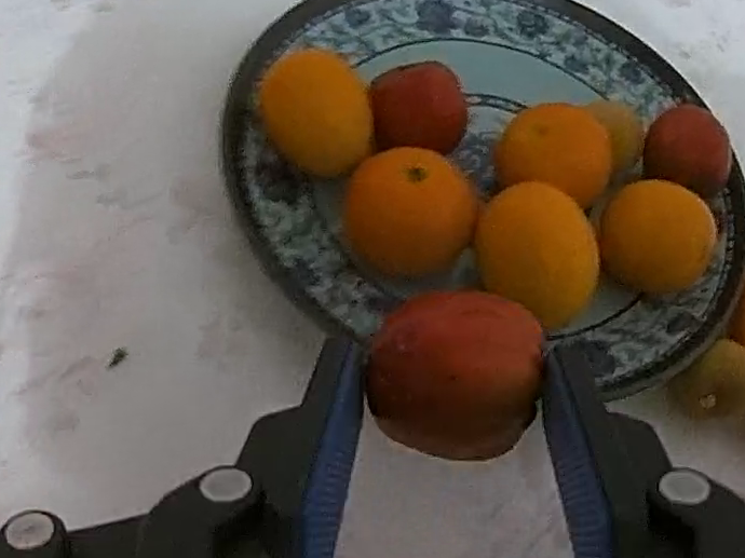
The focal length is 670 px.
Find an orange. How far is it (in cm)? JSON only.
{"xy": [410, 209], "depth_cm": 16.7}
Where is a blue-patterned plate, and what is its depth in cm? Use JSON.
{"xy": [518, 44], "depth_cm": 25.8}
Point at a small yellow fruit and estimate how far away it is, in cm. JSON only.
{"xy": [717, 385], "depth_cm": 17.1}
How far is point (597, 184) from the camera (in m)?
0.191
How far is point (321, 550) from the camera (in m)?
0.077
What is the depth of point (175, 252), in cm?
17.8
